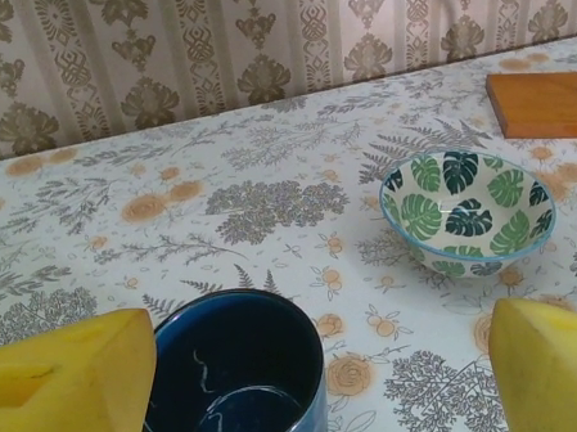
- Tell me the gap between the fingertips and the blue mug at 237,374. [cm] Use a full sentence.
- The blue mug at 237,374 is located 22 centimetres from the end effector's fingertips.
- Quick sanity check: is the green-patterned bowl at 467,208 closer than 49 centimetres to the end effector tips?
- yep
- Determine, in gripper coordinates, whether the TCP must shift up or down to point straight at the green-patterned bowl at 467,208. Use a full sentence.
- In the gripper frame, pointing straight at the green-patterned bowl at 467,208 requires the gripper to move down.
